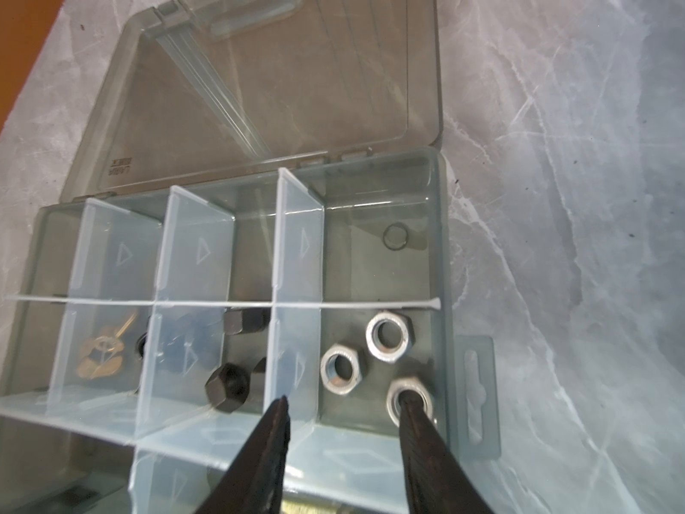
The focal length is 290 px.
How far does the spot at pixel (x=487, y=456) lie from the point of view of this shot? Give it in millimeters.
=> 110mm
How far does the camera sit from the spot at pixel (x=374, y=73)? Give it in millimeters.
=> 199mm
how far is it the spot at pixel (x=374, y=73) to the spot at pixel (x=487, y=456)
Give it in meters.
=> 0.213m
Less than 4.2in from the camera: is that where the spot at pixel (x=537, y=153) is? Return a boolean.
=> false
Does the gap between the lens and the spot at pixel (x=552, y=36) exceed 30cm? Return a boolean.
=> false
